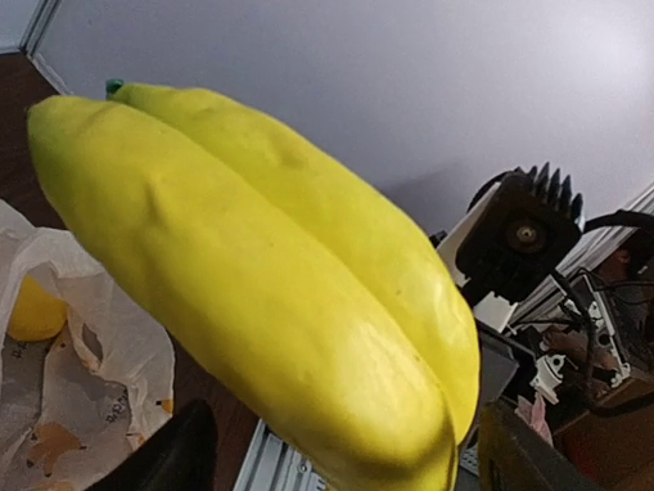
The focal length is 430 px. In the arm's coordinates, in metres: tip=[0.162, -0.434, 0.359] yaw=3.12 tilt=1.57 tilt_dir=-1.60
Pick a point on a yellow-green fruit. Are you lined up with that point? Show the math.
Yellow-green fruit: at (273, 315)
Where the gripper would land if lowered straight down: (347, 424)
Gap right in the image ≈ -0.036 m
Gap up in the image ≈ -0.007 m (measured in the arm's xy plane; from this camera angle, the point appears above the landing spot)
Image right, in the arm's axes = (cos(yaw), sin(yaw)) = (cos(3.12), sin(3.12)) = (-1.000, 0.022)
Image up, in the arm's axes = (-sin(yaw), cos(yaw)) = (-0.022, -1.000)
Move = gap right × image right + gap up × image up = -0.036 × (-1.000, 0.022) + (-0.007) × (-0.022, -1.000) = (0.036, 0.006) m
Target = tip + move = (0.162, -0.434) + (0.036, 0.006) = (0.198, -0.428) m
Distance to move = √(0.036² + 0.006²) = 0.036 m
Lined up (within 0.02 m)? 0.036 ≥ 0.02, so no
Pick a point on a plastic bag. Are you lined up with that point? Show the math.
Plastic bag: at (39, 418)
Where the gripper would land if lowered straight down: (347, 424)
Gap right in the image ≈ -0.073 m
Gap up in the image ≈ 0.112 m
Image right, in the arm's axes = (cos(yaw), sin(yaw)) = (cos(3.12), sin(3.12)) = (-1.000, 0.022)
Image up, in the arm's axes = (-sin(yaw), cos(yaw)) = (-0.022, -1.000)
Move = gap right × image right + gap up × image up = -0.073 × (-1.000, 0.022) + 0.112 × (-0.022, -1.000) = (0.071, -0.114) m
Target = tip + move = (0.162, -0.434) + (0.071, -0.114) = (0.233, -0.548) m
Distance to move = √(0.071² + (-0.114)²) = 0.134 m
Lined up (within 0.02 m)? 0.134 ≥ 0.02, so no
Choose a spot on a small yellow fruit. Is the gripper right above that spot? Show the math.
Small yellow fruit: at (39, 315)
Where the gripper would land if lowered straight down: (347, 424)
Gap right in the image ≈ -0.123 m
Gap up in the image ≈ 0.180 m
Image right, in the arm's axes = (cos(yaw), sin(yaw)) = (cos(3.12), sin(3.12)) = (-1.000, 0.022)
Image up, in the arm's axes = (-sin(yaw), cos(yaw)) = (-0.022, -1.000)
Move = gap right × image right + gap up × image up = -0.123 × (-1.000, 0.022) + 0.180 × (-0.022, -1.000) = (0.119, -0.183) m
Target = tip + move = (0.162, -0.434) + (0.119, -0.183) = (0.281, -0.617) m
Distance to move = √(0.119² + (-0.183)²) = 0.218 m
Lined up (within 0.02 m)? 0.218 ≥ 0.02, so no
